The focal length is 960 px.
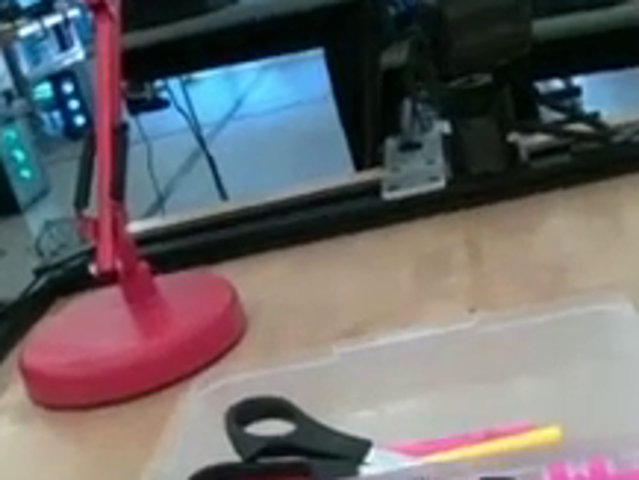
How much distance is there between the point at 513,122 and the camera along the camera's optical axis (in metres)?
0.755

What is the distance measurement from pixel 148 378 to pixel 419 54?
0.333m

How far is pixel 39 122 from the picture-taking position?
17.034 feet

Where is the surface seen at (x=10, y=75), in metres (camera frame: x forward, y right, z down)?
(5.127, -1.596, -0.839)

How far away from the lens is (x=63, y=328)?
2.147ft

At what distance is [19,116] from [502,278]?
481.3 centimetres

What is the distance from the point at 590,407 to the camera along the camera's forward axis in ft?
1.353

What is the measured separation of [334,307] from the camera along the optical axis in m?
0.625

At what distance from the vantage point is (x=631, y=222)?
635 mm

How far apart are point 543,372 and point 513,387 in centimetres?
1.6

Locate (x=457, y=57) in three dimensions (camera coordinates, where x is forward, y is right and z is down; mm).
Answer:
(686, 99, -127)

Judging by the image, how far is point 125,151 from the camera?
2.136 feet

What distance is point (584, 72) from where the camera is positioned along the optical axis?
1.047 metres

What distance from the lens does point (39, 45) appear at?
522.9 centimetres

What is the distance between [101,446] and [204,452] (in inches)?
4.03

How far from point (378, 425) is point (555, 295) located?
161 millimetres

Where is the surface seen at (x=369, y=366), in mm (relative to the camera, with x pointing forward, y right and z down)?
(467, 25, 63)
